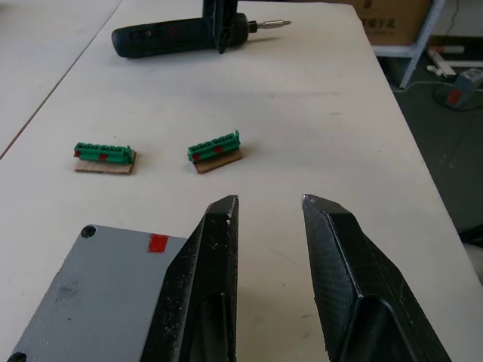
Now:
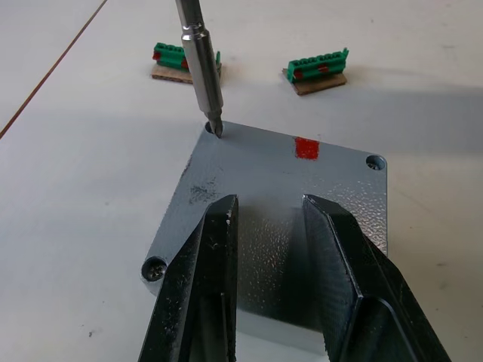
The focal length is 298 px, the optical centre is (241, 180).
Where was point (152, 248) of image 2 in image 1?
[18, 344]
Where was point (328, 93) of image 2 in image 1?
[226, 168]
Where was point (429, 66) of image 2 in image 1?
[316, 133]
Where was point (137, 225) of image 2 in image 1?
hidden
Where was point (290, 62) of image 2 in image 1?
[189, 148]
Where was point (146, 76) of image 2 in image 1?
[69, 170]
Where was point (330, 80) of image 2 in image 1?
[228, 157]
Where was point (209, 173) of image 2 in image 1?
[76, 274]
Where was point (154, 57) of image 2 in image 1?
[75, 155]
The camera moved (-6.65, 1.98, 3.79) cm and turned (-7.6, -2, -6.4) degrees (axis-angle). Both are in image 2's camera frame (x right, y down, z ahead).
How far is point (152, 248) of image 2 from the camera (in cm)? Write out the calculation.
Match in image 1: (18, 344)
Lens distortion: small
Without the rotation = (18, 344) rotated by (7.6, 2, 6.4) degrees = (32, 270)
Parallax in x = 32 − 152 = -120 px
Pixels from centre = 32 − 241 = -209 px
Depth = (focal length × move right − pixels from centre × move ahead) ÷ parallax = (298 × (-6.65) − (-209) × 3.79) ÷ (-120) = (-1981.7 − (-792.11)) ÷ (-120) = -1189.59 ÷ (-120) = 9.9 cm
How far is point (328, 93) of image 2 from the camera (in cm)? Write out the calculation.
Match in image 1: (226, 168)
Lens distortion: small
Without the rotation = (226, 168) rotated by (7.6, 2, 6.4) degrees = (240, 127)
Parallax in x = 240 − 328 = -88 px
Pixels from centre = 240 − 241 = -1 px
Depth = (focal length × move right − pixels from centre × move ahead) ÷ parallax = (298 × (-6.65) − (-1) × 3.79) ÷ (-88) = (-1981.7 − (-3.79)) ÷ (-88) = -1977.91 ÷ (-88) = 22.5 cm
